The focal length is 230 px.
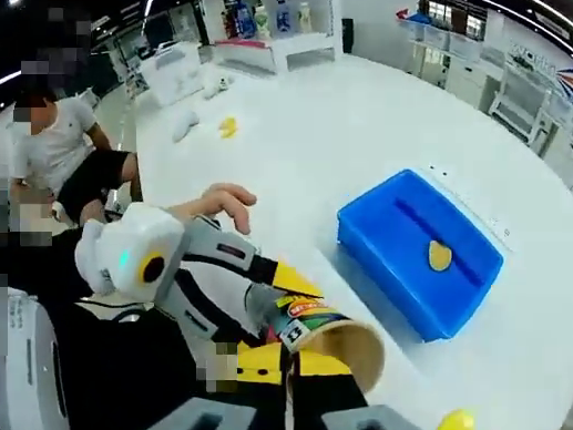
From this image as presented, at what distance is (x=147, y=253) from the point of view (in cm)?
13.6

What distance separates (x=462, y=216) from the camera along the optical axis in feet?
0.925

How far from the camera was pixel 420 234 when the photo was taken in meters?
0.352

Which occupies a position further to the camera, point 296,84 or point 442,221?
point 296,84

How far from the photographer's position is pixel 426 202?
339mm

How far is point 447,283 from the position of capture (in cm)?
29.2

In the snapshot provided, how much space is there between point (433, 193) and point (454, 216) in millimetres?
51

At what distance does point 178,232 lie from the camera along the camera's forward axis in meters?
0.164

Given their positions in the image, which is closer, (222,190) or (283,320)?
(283,320)

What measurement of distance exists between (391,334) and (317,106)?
0.631 m

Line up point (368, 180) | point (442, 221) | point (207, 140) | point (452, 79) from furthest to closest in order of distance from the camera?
1. point (452, 79)
2. point (207, 140)
3. point (368, 180)
4. point (442, 221)

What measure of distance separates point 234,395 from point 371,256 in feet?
0.848

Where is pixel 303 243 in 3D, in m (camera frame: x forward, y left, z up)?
(0.377, -0.027, -0.046)

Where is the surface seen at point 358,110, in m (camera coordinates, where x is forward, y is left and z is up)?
(0.628, -0.213, 0.317)

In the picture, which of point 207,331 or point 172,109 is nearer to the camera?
point 207,331

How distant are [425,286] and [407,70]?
287.2 cm

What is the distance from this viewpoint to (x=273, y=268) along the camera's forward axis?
0.192 metres

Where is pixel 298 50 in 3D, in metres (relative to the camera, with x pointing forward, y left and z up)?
(0.867, -0.051, 0.751)

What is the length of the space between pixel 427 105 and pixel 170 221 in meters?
0.848

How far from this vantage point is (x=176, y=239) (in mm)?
164

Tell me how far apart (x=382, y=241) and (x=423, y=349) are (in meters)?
0.186

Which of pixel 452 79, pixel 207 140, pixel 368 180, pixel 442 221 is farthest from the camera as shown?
pixel 452 79

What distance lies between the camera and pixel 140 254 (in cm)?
13.1
